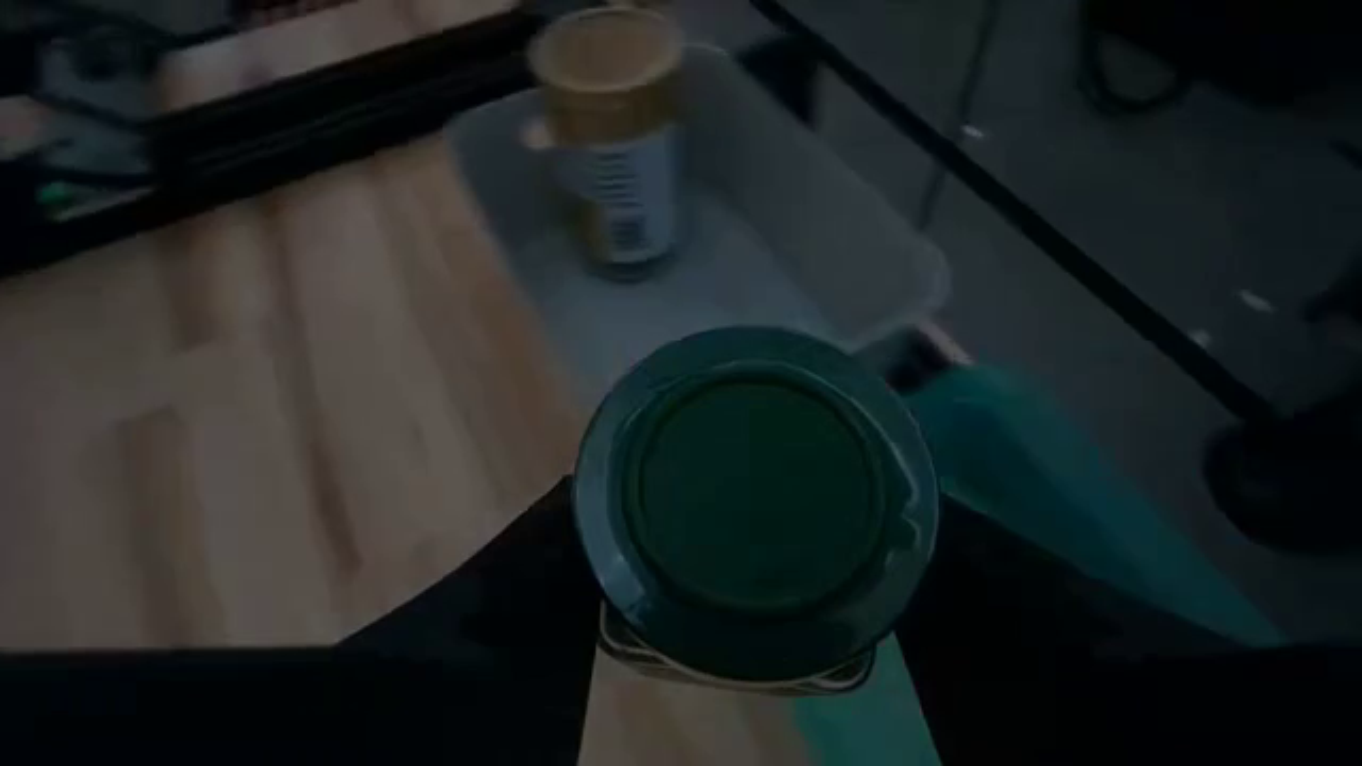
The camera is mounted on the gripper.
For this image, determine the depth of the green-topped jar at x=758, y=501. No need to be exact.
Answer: 3 in
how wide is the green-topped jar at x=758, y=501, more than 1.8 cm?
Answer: yes
